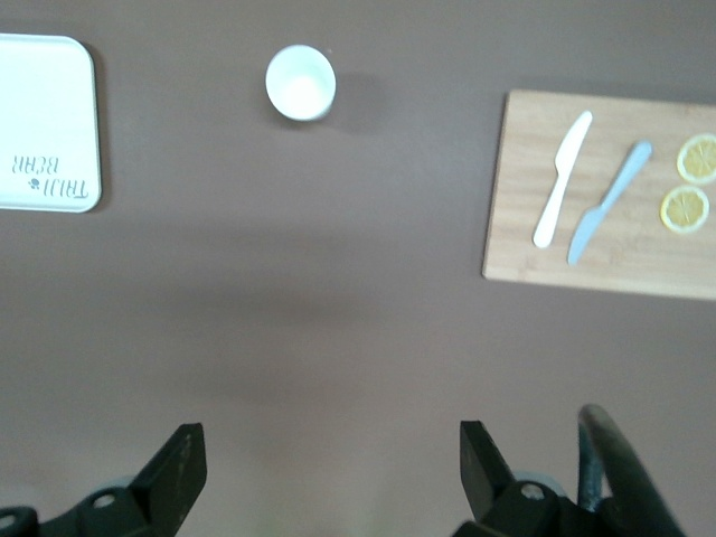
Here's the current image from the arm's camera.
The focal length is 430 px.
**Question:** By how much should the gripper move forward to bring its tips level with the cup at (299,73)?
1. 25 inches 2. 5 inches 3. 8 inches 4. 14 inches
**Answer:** 4.

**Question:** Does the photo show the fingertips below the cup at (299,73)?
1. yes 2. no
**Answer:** 1.

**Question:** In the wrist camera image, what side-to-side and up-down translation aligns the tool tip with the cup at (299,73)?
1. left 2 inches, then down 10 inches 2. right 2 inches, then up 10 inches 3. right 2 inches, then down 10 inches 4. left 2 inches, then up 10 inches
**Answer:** 4.

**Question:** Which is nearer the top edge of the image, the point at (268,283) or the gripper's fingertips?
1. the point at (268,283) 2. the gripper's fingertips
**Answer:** 1.

